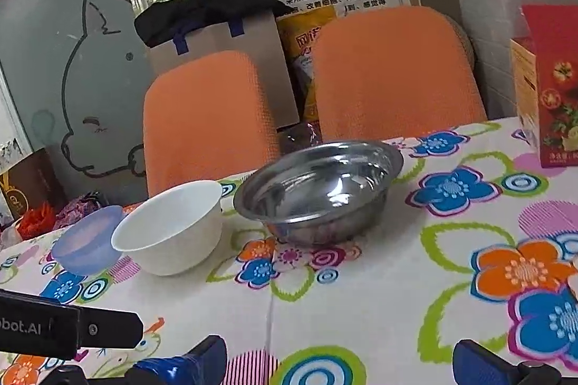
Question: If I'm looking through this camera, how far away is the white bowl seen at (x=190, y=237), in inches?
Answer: Looks like 11.9 in.

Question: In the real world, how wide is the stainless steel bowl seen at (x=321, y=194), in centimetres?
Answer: I'd estimate 12.2 cm.

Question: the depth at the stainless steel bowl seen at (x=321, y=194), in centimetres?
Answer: The camera is 35.2 cm from the stainless steel bowl seen at (x=321, y=194).

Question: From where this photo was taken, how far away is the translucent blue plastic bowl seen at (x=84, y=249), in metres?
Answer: I'd estimate 0.337 m.

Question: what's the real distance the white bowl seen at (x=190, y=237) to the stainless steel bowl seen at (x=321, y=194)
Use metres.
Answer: Approximately 0.122 m.

